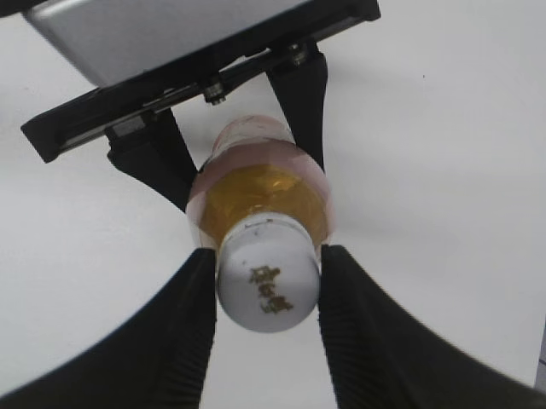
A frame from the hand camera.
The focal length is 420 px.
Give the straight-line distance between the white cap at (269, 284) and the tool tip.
About 1 cm

